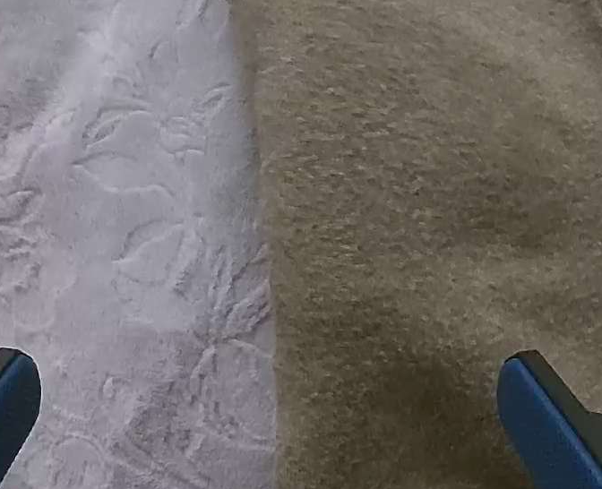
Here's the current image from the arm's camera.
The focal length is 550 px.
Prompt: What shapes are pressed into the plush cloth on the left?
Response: The pressed pattern looks like leaves and flowers.

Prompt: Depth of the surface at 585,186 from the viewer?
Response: 16.7 cm

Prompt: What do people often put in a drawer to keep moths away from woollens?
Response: Cedar wood or lavender

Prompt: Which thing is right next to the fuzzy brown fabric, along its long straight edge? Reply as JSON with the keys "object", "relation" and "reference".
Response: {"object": "pale lilac-grey plush cloth", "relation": "next to", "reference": "fuzzy brown fabric"}

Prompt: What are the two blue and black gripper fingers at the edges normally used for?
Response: They are used for grasping and holding objects.

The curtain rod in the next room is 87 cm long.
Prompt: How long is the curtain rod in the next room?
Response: 87 cm

